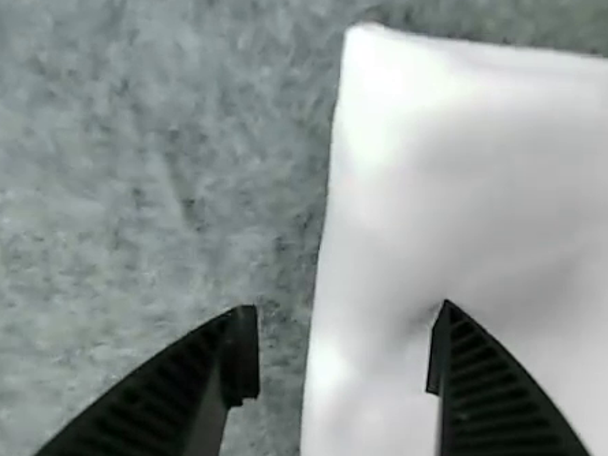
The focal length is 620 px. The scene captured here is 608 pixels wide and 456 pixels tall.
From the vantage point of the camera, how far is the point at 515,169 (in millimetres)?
115

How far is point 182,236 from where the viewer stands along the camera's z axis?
12.4 centimetres

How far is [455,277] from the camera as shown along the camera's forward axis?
12.5 centimetres

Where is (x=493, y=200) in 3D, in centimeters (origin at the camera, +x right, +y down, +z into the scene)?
(3.5, -0.5, 11.7)

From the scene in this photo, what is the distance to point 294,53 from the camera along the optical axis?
109 mm

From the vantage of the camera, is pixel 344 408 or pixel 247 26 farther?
pixel 344 408

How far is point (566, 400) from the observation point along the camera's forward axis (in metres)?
0.142

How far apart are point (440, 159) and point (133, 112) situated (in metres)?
0.057

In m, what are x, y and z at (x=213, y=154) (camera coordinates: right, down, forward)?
(-0.017, -0.014, 0.117)

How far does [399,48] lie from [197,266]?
5.8 cm

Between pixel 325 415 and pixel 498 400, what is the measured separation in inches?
2.15

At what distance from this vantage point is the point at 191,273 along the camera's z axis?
0.128 m

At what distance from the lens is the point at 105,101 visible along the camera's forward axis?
112mm

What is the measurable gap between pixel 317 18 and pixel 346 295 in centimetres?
5.6

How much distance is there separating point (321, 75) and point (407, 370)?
0.216 feet

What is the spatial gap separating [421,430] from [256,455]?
40mm

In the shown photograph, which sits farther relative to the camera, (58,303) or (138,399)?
(58,303)

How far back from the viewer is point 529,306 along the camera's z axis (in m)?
0.129

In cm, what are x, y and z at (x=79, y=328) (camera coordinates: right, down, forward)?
(-4.9, 2.2, 13.3)

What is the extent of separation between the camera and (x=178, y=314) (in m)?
0.132

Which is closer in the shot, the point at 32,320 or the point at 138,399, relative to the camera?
the point at 138,399
